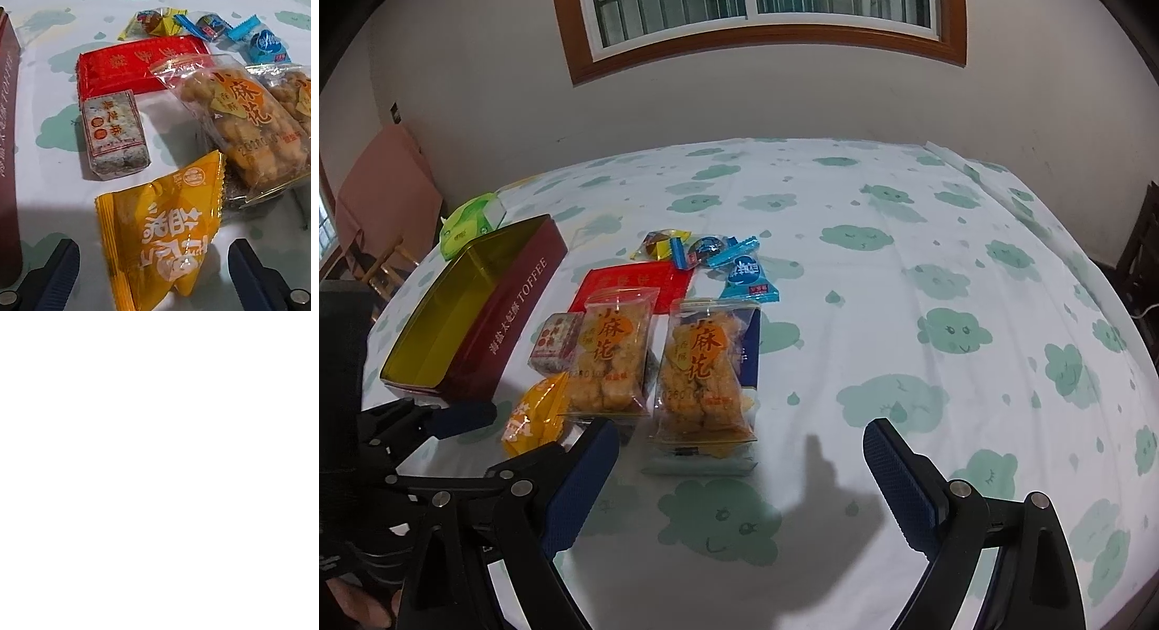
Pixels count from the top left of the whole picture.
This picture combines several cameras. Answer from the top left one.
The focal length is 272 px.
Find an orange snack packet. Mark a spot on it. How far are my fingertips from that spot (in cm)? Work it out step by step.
Where the fingertips would meet: at (154, 244), depth ≈ 13.1 cm
Orange snack packet: at (164, 226), depth ≈ 10.6 cm
Forward = object depth - fingertip depth = 10.6 - 13.1 = -2.5 cm
Right of the fingertips ≈ 0.4 cm
Down from the fingertips ≈ -1.4 cm
Straight-line distance = √(forward² + right² + down²) = √((-2.5)² + 0.4² + (-1.4)²) = 2.9 cm
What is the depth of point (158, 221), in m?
0.111
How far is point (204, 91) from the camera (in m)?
0.130
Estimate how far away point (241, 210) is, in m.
0.146
